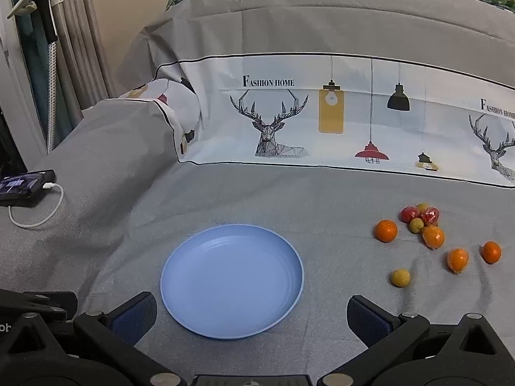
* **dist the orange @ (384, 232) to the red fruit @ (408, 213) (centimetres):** 7.2
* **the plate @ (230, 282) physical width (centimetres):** 19.6
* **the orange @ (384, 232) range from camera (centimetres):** 43.4
